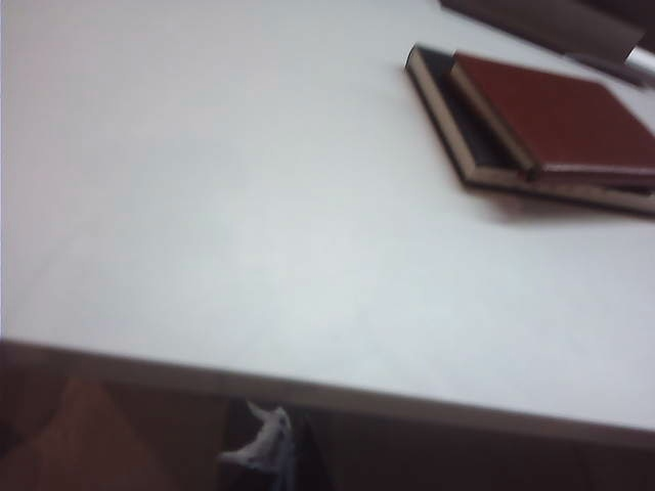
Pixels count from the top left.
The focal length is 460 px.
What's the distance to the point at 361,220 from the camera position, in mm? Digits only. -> 300
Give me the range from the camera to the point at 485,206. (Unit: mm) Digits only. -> 362
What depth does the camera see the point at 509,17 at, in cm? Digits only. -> 71.7
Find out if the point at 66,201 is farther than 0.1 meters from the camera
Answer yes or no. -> yes
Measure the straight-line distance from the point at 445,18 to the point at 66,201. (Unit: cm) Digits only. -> 54.7
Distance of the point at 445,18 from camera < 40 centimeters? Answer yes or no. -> no
